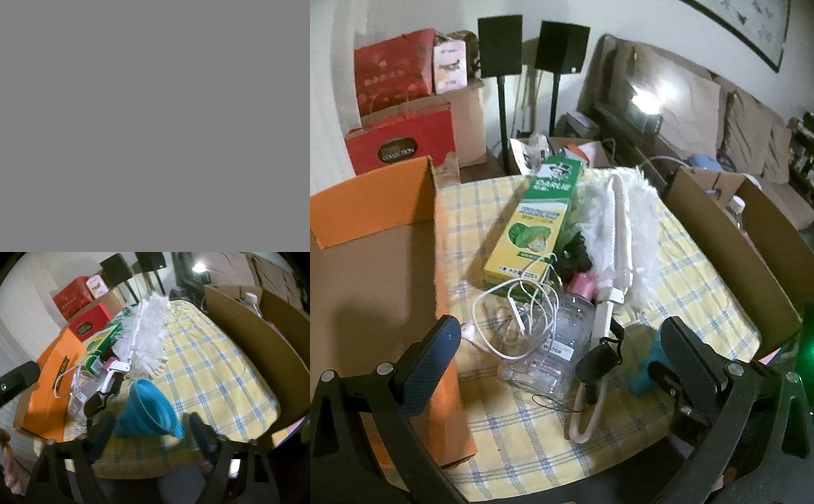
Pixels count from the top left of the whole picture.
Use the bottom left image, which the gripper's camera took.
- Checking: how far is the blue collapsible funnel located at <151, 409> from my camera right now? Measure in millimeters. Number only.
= 114
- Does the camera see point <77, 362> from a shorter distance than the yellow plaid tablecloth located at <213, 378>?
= no
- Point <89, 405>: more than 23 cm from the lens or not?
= no
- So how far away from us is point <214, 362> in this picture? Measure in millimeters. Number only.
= 162
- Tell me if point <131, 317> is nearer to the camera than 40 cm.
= yes
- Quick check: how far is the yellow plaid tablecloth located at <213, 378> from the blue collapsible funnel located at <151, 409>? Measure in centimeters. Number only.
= 9.8
